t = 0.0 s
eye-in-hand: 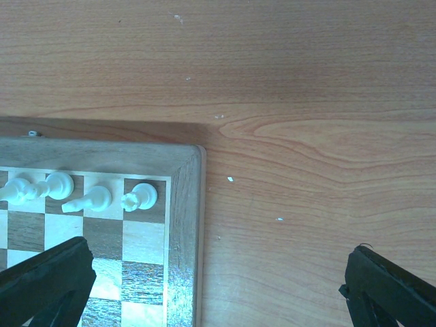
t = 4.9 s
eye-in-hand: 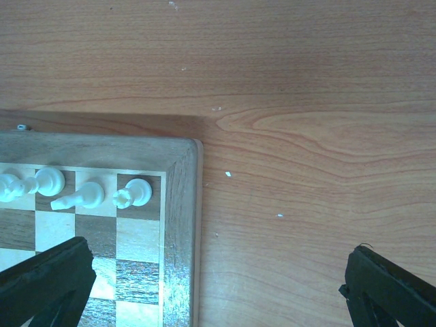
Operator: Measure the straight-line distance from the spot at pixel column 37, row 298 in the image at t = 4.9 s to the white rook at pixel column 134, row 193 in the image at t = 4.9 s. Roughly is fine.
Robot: around 0.10 m
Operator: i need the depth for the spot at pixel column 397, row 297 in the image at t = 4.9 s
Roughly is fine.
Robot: around 0.07 m
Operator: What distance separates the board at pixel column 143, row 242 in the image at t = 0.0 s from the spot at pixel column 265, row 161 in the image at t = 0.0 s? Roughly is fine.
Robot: around 0.11 m
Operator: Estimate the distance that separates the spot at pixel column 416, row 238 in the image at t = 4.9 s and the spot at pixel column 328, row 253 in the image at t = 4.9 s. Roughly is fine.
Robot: around 0.06 m
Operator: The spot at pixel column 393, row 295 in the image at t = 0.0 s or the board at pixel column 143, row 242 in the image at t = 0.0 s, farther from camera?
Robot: the board at pixel column 143, row 242 in the image at t = 0.0 s
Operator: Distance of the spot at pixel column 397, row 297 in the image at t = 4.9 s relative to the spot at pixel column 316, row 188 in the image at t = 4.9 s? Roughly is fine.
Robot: around 0.13 m
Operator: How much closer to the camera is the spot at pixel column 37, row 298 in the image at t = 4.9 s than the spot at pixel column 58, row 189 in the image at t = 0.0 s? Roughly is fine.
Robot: 0.12 m
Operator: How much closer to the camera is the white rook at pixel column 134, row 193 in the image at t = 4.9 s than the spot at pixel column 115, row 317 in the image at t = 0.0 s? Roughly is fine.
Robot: 0.03 m
